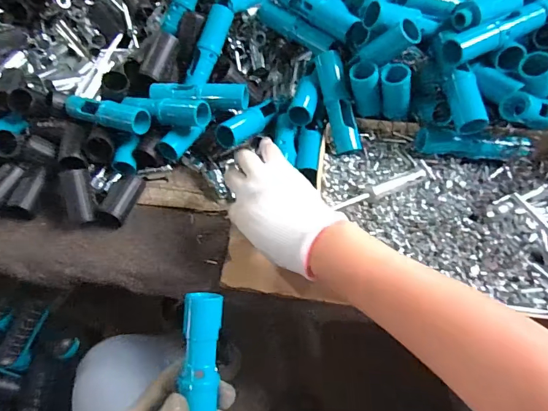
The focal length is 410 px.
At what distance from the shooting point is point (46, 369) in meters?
0.589

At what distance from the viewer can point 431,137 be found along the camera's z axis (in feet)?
1.565

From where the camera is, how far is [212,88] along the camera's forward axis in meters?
0.475

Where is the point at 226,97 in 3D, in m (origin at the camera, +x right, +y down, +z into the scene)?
(-0.056, -0.126, 0.469)

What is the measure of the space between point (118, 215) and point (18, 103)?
226 millimetres

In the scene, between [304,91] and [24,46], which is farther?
[24,46]

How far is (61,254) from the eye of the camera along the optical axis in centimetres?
45.6

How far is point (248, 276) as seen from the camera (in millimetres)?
438

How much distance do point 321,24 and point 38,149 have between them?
0.380 metres

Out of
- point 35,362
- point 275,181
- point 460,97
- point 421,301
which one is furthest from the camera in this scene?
point 35,362

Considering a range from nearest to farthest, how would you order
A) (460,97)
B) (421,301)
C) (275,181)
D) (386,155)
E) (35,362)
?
(421,301) < (275,181) < (460,97) < (386,155) < (35,362)

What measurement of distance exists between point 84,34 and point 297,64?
1.106 ft

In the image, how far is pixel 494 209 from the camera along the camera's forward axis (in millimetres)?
430

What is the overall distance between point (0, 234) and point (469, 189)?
0.553 meters

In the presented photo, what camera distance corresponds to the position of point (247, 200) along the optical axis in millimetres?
381

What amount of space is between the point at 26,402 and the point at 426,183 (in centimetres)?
62.0

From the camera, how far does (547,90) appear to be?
1.529ft

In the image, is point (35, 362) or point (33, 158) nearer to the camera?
point (33, 158)

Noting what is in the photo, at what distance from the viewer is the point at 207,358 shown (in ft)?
1.018

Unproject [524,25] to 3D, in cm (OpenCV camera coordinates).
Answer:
(26.8, -19.3, 45.7)

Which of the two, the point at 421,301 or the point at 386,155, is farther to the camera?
the point at 386,155

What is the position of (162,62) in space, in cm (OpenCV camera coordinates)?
(-14.1, -18.0, 50.2)

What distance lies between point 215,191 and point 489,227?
301 mm
